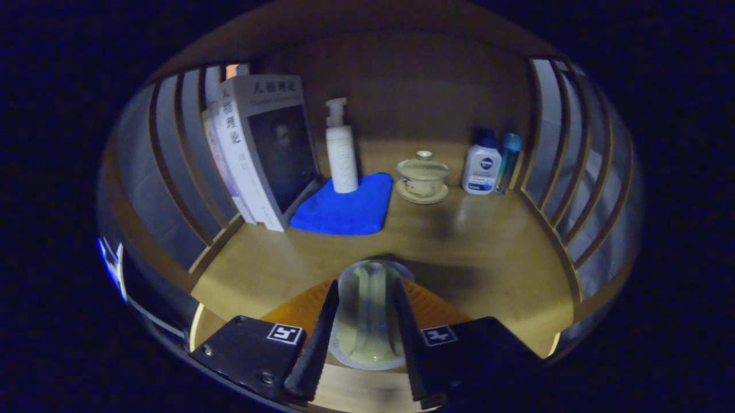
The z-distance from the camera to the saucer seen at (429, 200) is 27 cm.
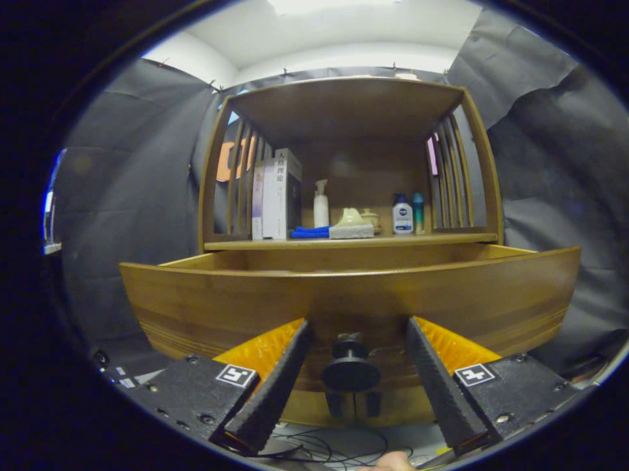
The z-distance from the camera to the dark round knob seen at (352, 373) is 10 cm.
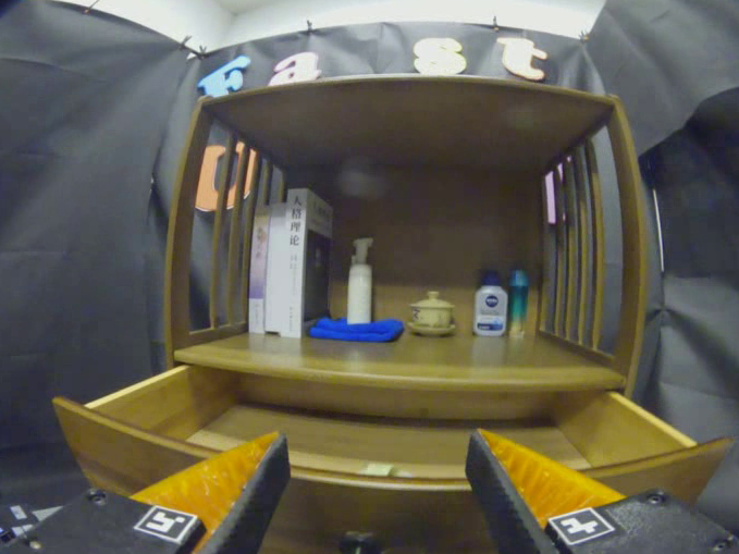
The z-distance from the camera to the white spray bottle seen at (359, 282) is 64 cm.
